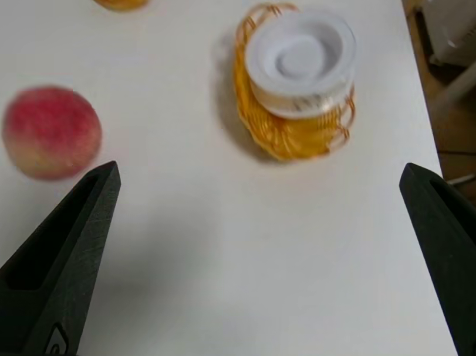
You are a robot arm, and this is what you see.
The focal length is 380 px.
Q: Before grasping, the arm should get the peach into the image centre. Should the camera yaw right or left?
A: left
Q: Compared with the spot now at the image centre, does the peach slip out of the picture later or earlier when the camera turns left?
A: later
